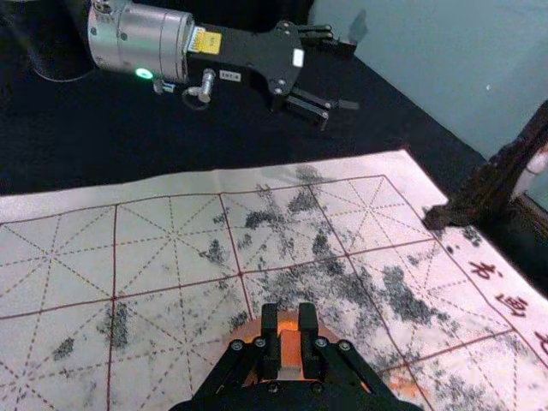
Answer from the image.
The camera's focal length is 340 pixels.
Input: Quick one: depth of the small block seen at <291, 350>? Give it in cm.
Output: 14.2cm
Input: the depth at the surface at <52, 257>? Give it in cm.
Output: 27.4cm
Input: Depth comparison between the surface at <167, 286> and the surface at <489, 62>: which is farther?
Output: The surface at <489, 62>
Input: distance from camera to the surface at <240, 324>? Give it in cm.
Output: 24.9cm
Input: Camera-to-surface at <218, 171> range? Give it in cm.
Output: 37.2cm
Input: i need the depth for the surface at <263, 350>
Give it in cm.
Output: 13.5cm
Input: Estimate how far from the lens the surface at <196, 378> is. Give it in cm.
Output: 21.9cm
